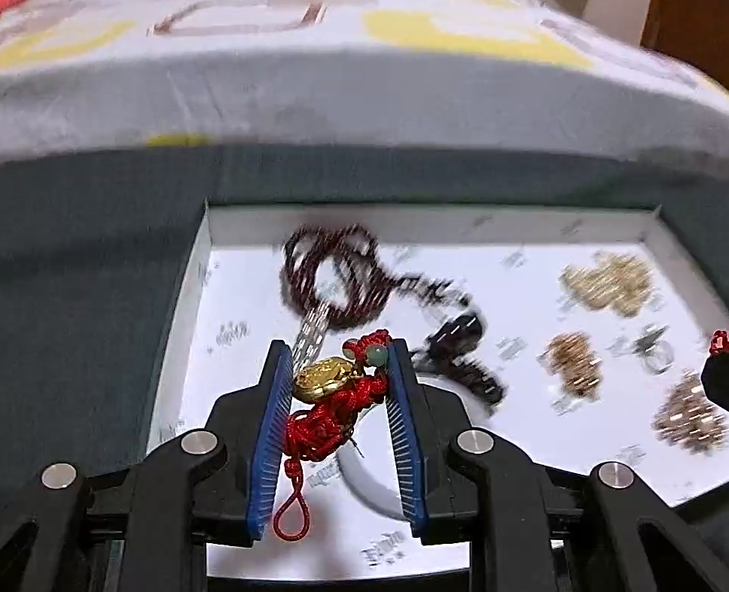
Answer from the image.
Prompt: Distance of the spot at pixel x=123, y=277 from the lens? A rough figure will do.
Response: 27 centimetres

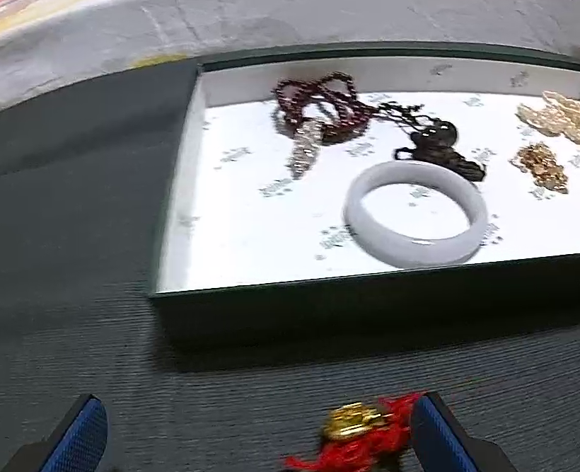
Prompt: Distance of the spot at pixel x=354, y=444 from the lens? A rough figure will do.
Response: 12 centimetres

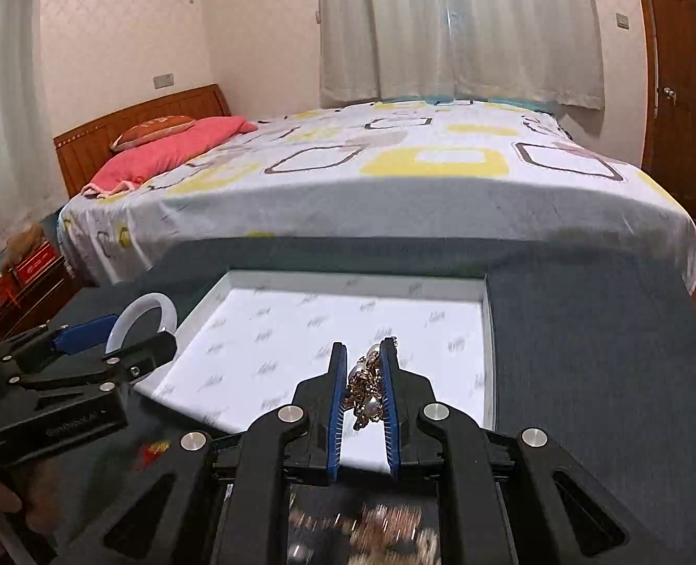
Prompt: Distance of the spot at pixel x=391, y=126 from the lens? A rough figure will do.
Response: 93 centimetres

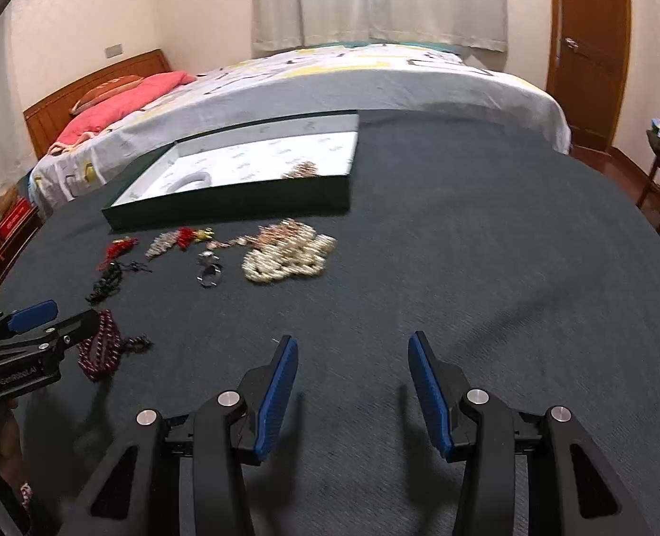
Prompt: Distance of the spot at pixel x=470, y=104 from the lens? A rough figure will do.
Response: 46 centimetres

